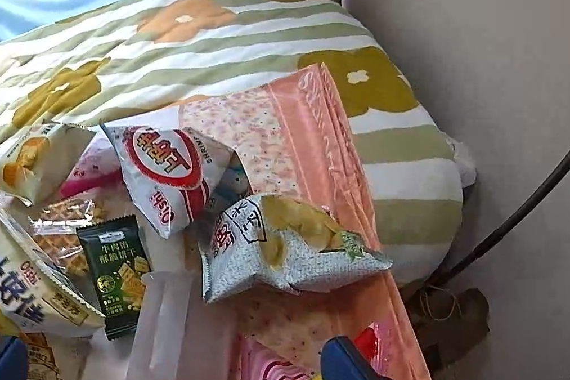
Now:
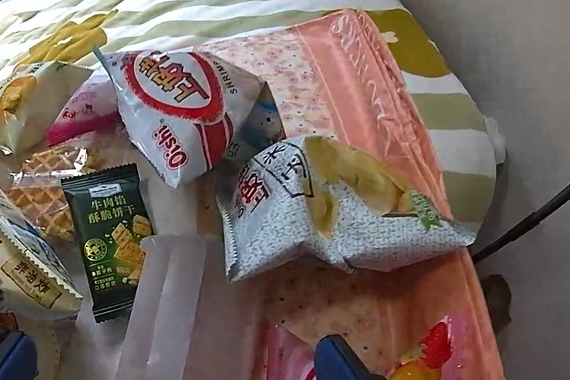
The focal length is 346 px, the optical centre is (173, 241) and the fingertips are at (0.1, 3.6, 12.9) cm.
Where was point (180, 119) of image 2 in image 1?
[169, 186]
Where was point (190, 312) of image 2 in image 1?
[180, 329]
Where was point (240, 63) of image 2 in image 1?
[219, 123]
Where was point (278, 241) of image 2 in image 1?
[238, 274]
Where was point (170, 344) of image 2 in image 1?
[166, 354]
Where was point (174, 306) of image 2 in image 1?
[168, 325]
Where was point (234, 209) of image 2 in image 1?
[211, 250]
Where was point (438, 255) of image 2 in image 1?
[363, 278]
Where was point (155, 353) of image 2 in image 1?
[154, 362]
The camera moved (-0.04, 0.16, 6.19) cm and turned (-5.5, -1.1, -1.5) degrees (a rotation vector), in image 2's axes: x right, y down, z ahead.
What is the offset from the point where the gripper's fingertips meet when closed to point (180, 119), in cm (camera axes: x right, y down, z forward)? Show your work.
In image 1: (169, 186)
Lens distortion: too large to triangulate
Depth by eye ≈ 16.3 cm
Right of the camera ≈ 0.4 cm
Down from the camera ≈ -6.0 cm
From the fingertips = (right, down, depth) − fingertips = (0.4, -6.0, 16.3) − (0.1, 3.6, 12.9) = (0.3, -9.6, 3.4) cm
Between the fingers? no
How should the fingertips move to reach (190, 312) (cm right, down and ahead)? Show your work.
In image 1: (180, 329)
Lens distortion: too large to triangulate
Depth by eye ≈ 18.1 cm
Right of the camera = (x − centre x) × depth / focal length = (190 − 173) × 18.1 / 346 = 0.9 cm
Down from the camera = (y − centre y) × depth / focal length = (312 − 241) × 18.1 / 346 = 3.7 cm
From the fingertips = (right, down, depth) − fingertips = (0.9, 3.7, 18.1) − (0.1, 3.6, 12.9) = (0.8, 0.1, 5.2) cm
Between the fingers? no
